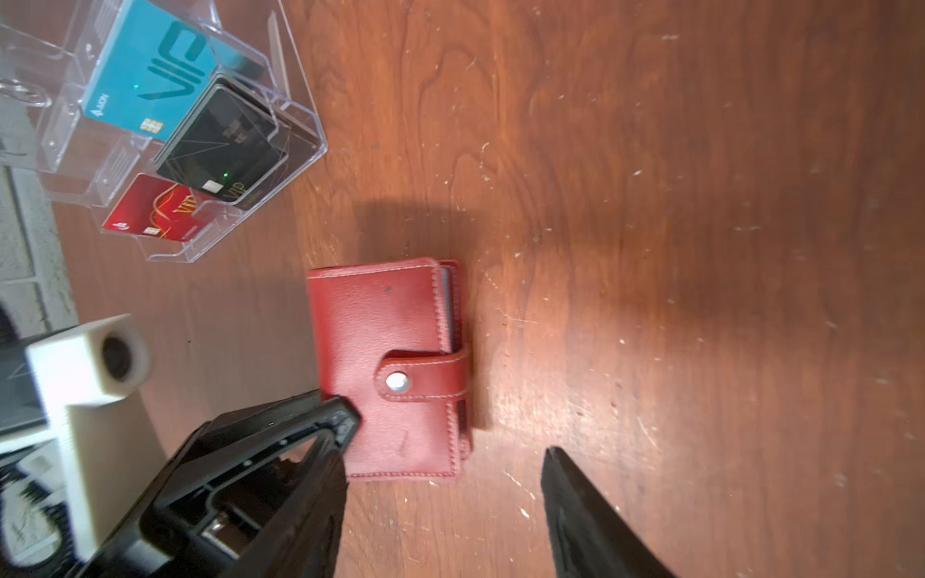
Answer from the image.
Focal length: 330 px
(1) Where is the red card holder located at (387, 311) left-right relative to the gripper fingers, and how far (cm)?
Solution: left 2.6 centimeters
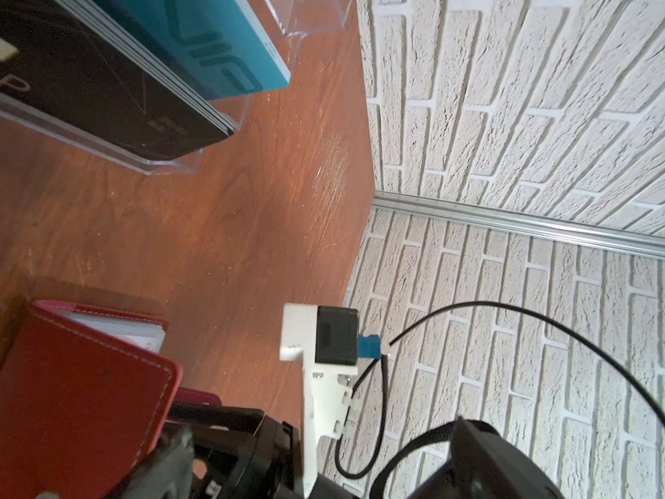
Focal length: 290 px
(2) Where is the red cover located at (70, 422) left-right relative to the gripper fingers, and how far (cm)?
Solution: left 8.9 centimeters
